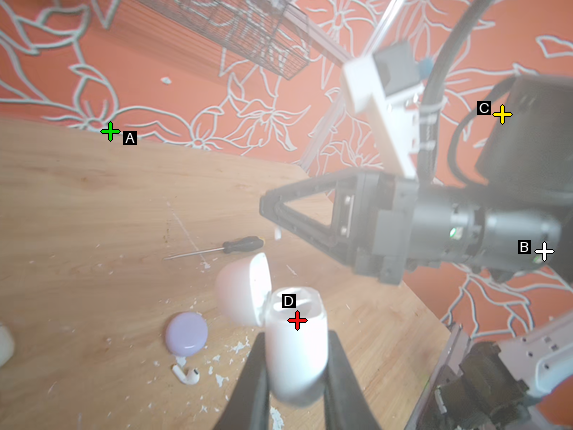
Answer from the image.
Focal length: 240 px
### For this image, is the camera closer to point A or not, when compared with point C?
No.

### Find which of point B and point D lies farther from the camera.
Point B.

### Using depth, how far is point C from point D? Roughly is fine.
18 centimeters.

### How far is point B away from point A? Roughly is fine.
74 centimeters.

